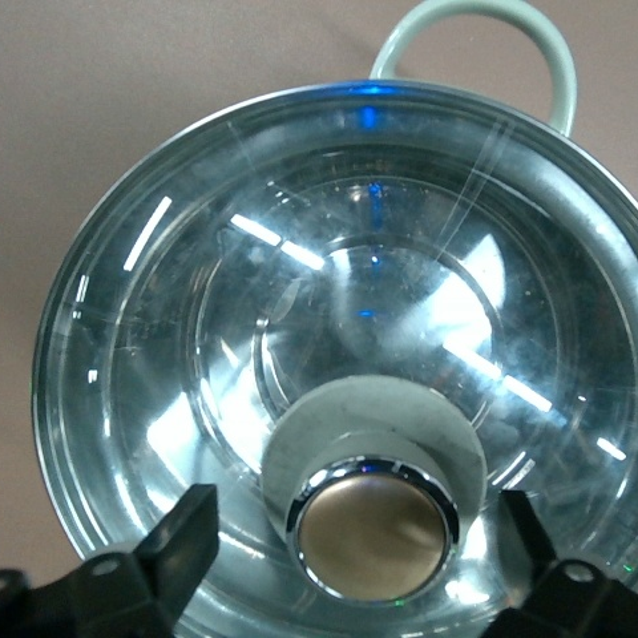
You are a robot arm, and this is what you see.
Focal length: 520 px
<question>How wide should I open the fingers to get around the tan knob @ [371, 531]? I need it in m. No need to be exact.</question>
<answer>Roughly 0.04 meters.</answer>
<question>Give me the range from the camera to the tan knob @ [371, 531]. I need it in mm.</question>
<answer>That's 127 millimeters.</answer>
